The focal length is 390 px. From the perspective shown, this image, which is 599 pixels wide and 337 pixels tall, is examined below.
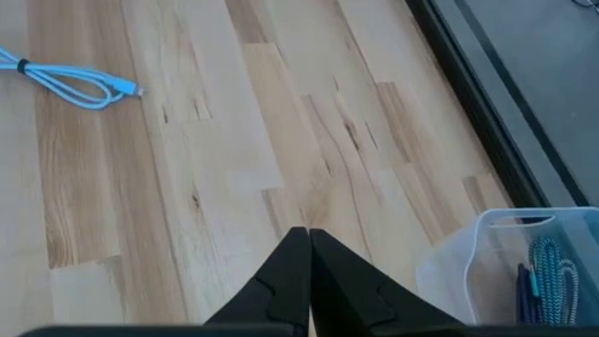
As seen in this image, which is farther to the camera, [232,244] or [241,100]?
[241,100]

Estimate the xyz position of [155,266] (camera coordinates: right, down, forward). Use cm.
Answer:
(-9.9, 6.7, 26.3)

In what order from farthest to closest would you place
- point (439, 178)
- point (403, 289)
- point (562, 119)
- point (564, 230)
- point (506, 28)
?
point (506, 28) → point (562, 119) → point (439, 178) → point (564, 230) → point (403, 289)

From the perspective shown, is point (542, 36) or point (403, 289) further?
point (542, 36)

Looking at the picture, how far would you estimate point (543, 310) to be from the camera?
1.021ft

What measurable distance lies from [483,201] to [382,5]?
250mm

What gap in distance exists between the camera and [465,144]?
415mm

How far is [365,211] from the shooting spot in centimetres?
34.0

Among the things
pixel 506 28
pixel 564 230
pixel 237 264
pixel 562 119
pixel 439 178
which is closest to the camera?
pixel 237 264

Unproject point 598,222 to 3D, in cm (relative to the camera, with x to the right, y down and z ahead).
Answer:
(22.7, 4.1, 31.5)

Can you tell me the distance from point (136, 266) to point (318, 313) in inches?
8.22

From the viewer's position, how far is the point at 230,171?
12.35 inches

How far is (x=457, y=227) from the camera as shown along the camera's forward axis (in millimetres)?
366

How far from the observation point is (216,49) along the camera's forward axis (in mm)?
363

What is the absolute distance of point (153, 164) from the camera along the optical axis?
0.29m

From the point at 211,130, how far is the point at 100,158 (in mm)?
89

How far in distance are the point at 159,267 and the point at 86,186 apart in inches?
3.10

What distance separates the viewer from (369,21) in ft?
1.48

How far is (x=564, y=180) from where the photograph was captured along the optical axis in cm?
180.6

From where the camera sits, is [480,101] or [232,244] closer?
[232,244]

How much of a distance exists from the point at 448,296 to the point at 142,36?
32.8 cm

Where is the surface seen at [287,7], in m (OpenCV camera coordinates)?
(-0.013, -0.169, 0.418)

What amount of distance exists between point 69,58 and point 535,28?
257.7 cm
